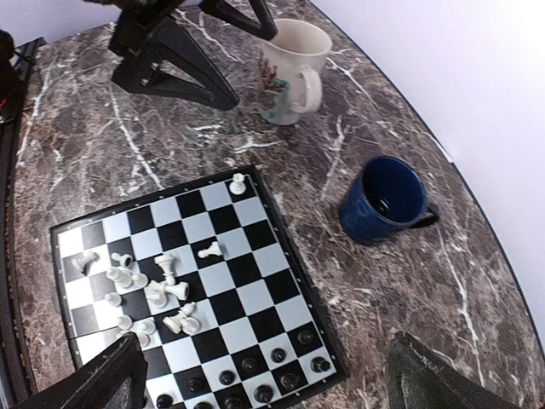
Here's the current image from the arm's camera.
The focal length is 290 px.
(1) For this image, is the spot at pixel (58,210) less than 0.2 m away from the camera? Format: JSON
Solution: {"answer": false}
(2) How far off is the spot at pixel (50,203) from whoever took this picture? Answer in m. Format: JSON
Solution: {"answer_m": 0.33}
(3) Would you say the spot at pixel (84,120) lies more than 0.89 m from where the camera is? Format: JSON
Solution: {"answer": false}
(4) Estimate depth: the spot at pixel (364,169). Answer in m. Format: JSON
Solution: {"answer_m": 0.31}
